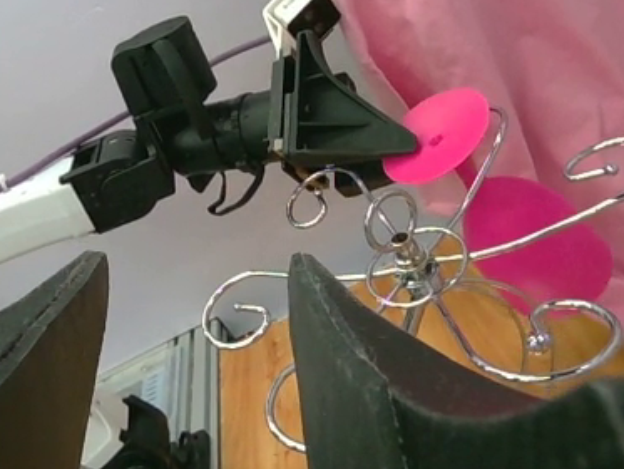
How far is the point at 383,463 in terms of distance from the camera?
0.216 ft

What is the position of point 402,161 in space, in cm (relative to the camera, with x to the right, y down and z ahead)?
(5.8, -4.8, 43.3)

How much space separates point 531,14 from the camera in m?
0.538

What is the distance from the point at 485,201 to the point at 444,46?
0.133 metres

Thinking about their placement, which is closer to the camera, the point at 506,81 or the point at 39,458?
the point at 39,458

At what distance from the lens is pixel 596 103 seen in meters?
0.587

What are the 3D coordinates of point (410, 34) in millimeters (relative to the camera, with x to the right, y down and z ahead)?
(76, -155, 507)

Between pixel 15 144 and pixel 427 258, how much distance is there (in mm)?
643

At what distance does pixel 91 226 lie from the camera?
485 mm

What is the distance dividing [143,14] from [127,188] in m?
0.354

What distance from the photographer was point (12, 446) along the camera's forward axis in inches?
3.18

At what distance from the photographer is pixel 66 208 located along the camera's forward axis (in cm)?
47.9

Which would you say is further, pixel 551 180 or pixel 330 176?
pixel 551 180

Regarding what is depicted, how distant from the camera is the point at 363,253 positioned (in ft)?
3.189

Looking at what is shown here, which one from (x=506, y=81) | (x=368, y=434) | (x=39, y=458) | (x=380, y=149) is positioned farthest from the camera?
(x=506, y=81)

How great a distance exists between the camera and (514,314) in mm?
727

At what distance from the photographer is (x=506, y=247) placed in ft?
1.343

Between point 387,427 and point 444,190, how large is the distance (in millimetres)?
391

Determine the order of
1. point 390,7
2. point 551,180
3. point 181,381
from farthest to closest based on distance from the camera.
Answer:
point 181,381
point 551,180
point 390,7

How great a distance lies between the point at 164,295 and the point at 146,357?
114 millimetres

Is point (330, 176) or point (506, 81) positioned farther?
point (506, 81)

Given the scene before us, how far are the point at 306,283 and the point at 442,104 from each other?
0.353 m

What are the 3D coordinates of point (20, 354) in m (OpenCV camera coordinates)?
(-0.039, 0.016, 0.085)
